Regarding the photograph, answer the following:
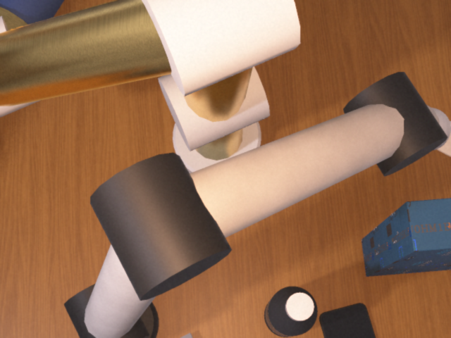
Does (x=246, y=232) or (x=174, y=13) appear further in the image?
(x=246, y=232)

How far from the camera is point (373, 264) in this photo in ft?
3.08

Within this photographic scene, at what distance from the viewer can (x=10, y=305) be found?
99.4 centimetres

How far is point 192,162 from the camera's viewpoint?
1008 millimetres

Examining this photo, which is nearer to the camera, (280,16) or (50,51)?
(280,16)

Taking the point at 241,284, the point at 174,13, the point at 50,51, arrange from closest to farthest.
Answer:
the point at 174,13
the point at 50,51
the point at 241,284

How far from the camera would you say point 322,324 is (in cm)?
97.5

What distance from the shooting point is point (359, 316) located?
0.98 metres

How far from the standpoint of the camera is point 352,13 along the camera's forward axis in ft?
3.61

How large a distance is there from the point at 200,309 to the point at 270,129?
0.29 m

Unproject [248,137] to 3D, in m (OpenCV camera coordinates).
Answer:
(0.033, -0.046, 1.016)

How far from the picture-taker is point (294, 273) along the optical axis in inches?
39.41

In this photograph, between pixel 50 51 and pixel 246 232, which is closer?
pixel 50 51

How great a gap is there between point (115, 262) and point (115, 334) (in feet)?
0.82

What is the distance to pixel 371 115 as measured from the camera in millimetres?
676

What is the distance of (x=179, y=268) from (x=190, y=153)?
1.790 feet

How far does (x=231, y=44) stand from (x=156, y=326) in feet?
1.70

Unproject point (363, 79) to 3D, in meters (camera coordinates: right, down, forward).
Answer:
(0.213, -0.138, 1.073)

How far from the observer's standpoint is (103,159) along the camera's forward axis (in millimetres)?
1047

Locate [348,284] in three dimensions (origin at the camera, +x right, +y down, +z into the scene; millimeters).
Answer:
(176, 165, 996)

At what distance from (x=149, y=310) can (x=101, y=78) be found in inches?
16.49

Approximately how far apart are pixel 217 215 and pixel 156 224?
56 millimetres

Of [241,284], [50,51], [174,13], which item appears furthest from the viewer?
[241,284]
